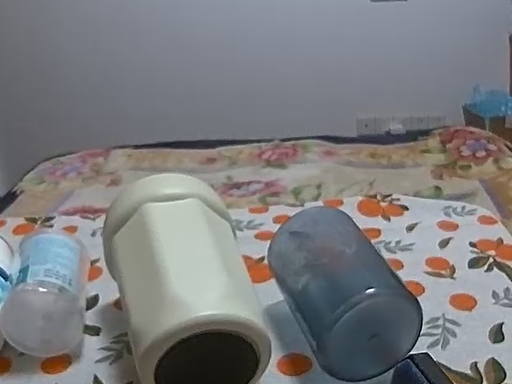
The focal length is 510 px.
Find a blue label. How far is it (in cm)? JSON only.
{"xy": [49, 261], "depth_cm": 32.6}
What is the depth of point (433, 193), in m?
1.073
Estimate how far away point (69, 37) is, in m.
2.241
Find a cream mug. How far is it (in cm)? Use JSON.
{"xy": [189, 287], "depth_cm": 24.9}
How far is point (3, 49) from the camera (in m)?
2.309
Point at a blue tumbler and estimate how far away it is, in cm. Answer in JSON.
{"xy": [342, 291], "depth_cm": 25.4}
